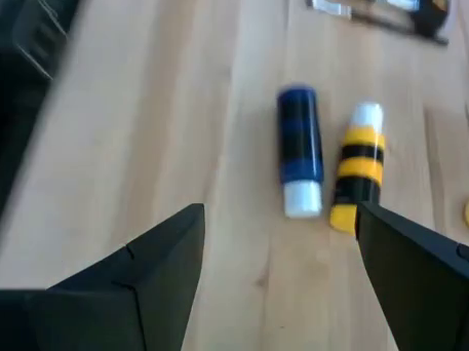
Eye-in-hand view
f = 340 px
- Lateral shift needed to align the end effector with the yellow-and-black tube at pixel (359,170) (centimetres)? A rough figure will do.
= right 6
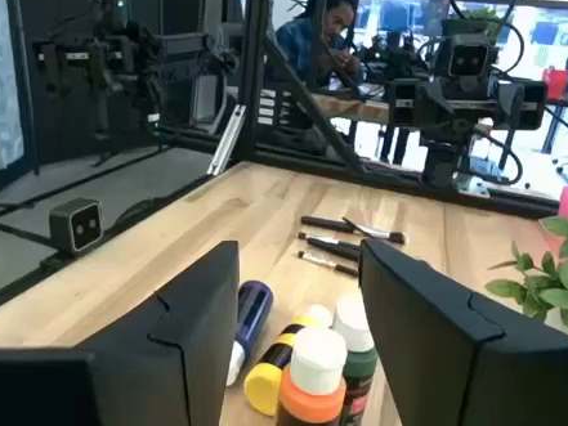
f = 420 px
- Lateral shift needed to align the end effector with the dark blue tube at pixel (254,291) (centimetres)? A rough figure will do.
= left 2
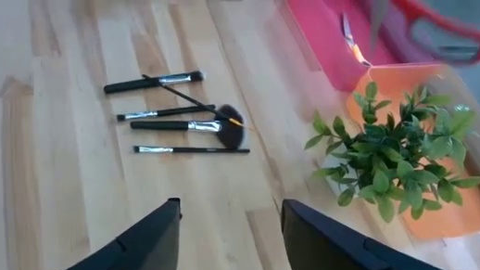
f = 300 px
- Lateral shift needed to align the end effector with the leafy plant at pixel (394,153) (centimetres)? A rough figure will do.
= right 17
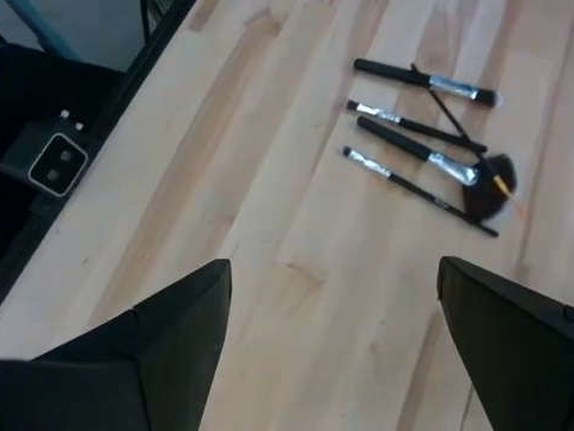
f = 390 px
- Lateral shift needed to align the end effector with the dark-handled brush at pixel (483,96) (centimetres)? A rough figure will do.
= right 15
